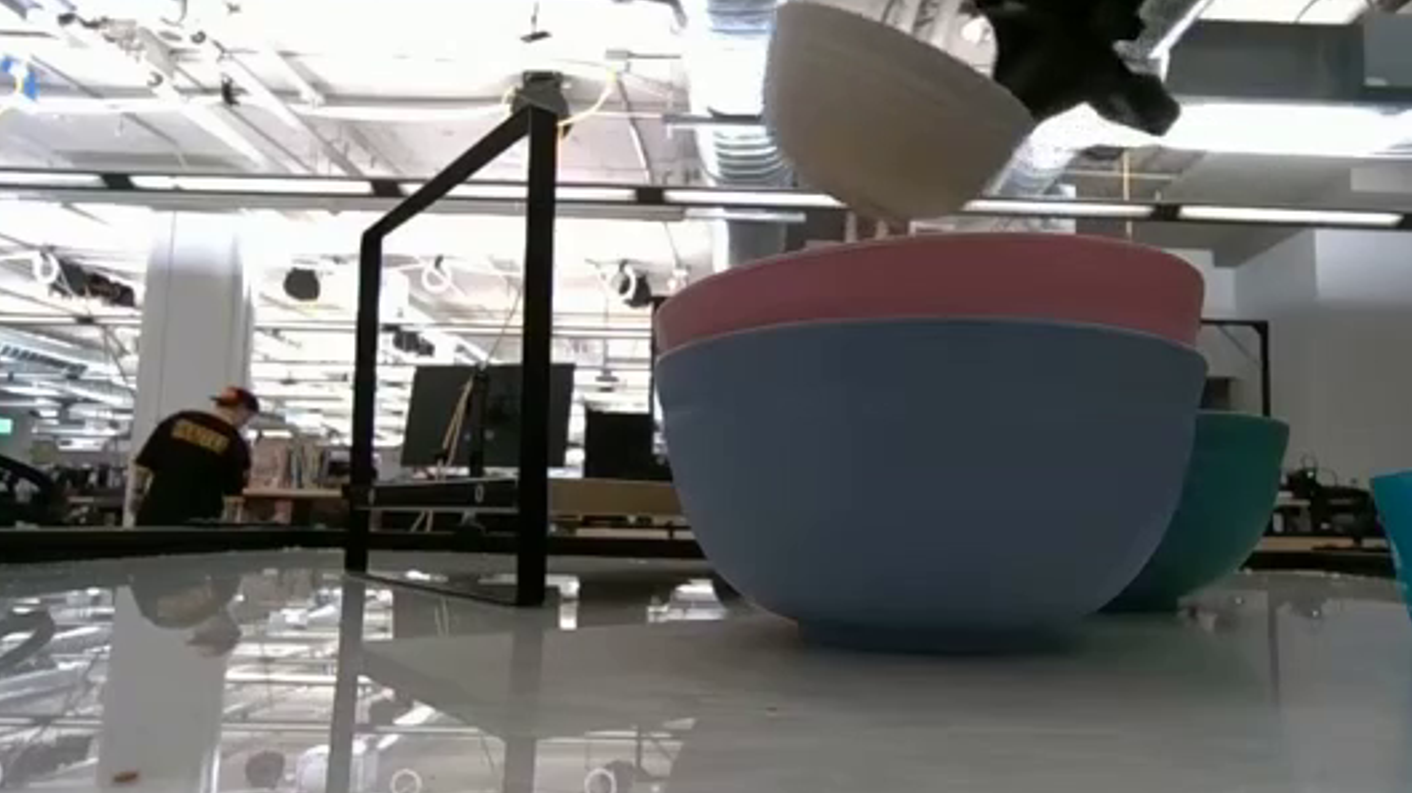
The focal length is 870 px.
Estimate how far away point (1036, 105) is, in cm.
49.3
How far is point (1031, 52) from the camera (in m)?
0.466
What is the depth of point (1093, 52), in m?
0.502
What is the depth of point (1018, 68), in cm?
47.6
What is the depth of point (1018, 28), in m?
0.482
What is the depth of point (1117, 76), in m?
0.511
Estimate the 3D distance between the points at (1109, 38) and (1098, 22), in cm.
1.5
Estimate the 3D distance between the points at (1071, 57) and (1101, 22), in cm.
2.5
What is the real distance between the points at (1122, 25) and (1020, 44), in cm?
5.3
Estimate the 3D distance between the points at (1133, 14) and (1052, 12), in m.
0.049
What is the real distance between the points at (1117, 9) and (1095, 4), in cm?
1.7
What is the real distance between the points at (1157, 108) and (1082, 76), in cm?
5.9
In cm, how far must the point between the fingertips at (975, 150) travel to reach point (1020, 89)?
4.2
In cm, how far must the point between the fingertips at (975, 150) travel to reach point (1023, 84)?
4.5
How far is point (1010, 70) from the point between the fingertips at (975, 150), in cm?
4.6
